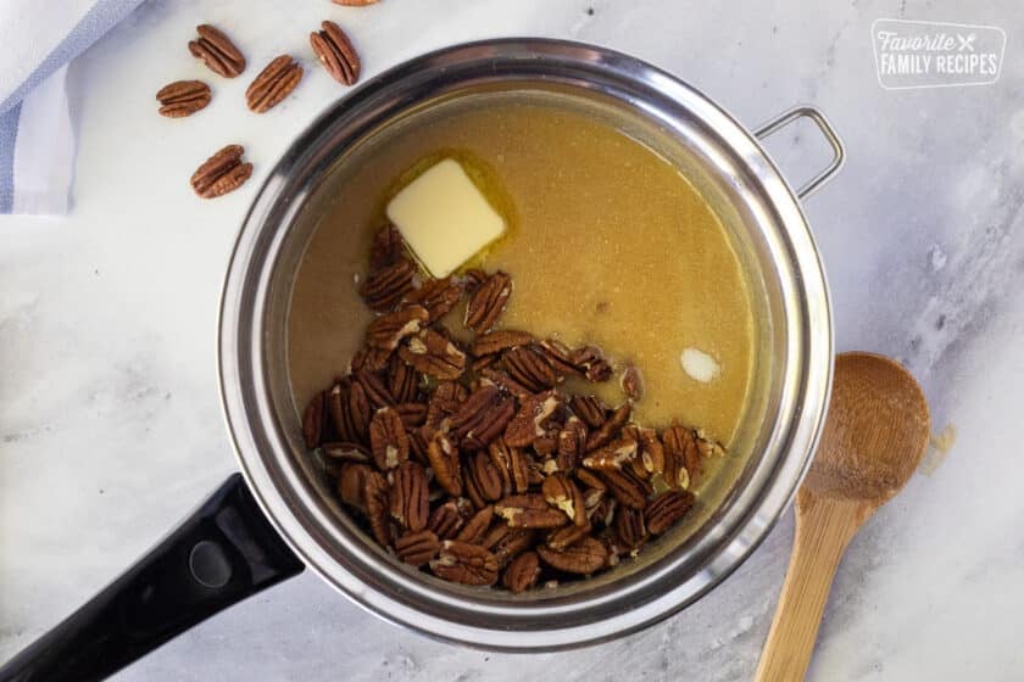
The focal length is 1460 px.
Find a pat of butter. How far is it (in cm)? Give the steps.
Position in the image: (444, 218)
Edges: (417, 178), (471, 257)
Apparent size = √((471 - 417)² + (257 - 178)²) = 96 px
True size ≈ 3.9 cm
Depth = focal length · true size / apparent size = 1460 · 3.9 / 96 = 59.3 cm
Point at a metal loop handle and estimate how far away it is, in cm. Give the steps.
Position in the image: (824, 132)
Edges: (786, 111), (832, 175)
Apparent size = √((832 - 786)² + (175 - 111)²) = 79 px
True size ≈ 3.1 cm
Depth = focal length · true size / apparent size = 1460 · 3.1 / 79 = 57.3 cm
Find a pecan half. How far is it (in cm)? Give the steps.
Position in the image: (529, 512)
Edges: (494, 506), (567, 519)
Apparent size = √((567 - 494)² + (519 - 506)²) = 74 px
True size ≈ 3.0 cm
Depth = focal length · true size / apparent size = 1460 · 3.0 / 74 = 59.2 cm
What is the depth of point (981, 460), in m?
0.669
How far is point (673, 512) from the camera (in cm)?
59.2
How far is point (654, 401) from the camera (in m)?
0.596
